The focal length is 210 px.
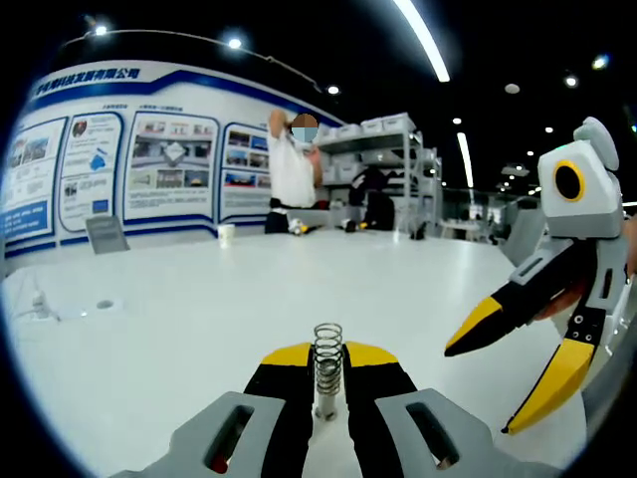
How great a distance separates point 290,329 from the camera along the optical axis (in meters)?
0.249

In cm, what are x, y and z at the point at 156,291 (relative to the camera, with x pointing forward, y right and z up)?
(30.2, -32.0, -9.0)

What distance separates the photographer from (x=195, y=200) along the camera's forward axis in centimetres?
176.8

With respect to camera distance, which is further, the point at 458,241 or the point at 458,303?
the point at 458,241

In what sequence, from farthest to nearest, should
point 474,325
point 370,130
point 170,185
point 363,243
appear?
point 370,130
point 170,185
point 363,243
point 474,325

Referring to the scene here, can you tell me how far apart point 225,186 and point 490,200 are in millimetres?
6796

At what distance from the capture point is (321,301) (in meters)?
0.339

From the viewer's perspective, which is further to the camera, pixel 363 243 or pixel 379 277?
pixel 363 243

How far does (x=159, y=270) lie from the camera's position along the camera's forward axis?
0.420 meters

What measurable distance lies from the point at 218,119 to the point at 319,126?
1.646 meters

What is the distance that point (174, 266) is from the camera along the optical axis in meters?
0.464

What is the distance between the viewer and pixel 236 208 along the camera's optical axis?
2147 millimetres

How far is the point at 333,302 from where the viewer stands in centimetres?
33.7

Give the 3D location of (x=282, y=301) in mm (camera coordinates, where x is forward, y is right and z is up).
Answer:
(331, -69, -92)

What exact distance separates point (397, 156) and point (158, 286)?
3798 millimetres

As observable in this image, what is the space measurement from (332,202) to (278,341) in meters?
2.478

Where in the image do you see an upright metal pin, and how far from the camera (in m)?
(325, 403), 0.113 m

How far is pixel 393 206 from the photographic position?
234.3 centimetres
